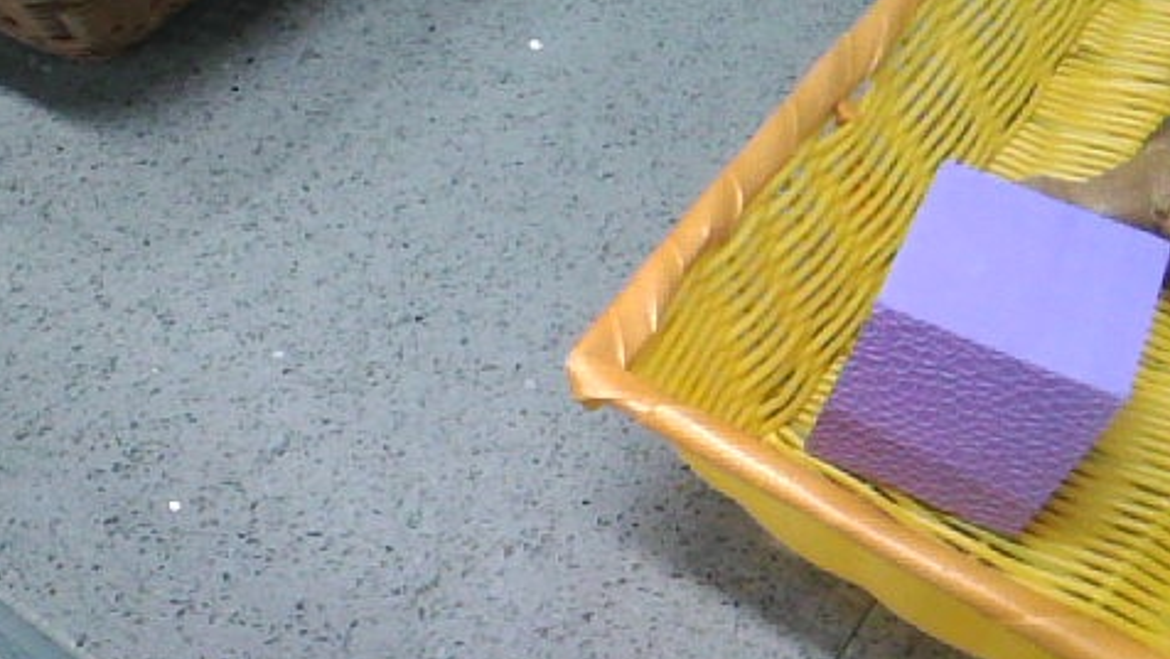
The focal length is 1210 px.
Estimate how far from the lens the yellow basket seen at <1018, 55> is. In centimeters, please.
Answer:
42.2 cm
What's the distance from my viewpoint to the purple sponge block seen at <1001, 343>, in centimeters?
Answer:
28.3 cm
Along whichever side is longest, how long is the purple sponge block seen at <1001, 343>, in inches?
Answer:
3.2 in
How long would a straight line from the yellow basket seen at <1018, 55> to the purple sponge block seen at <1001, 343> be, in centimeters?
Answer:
19.4 cm
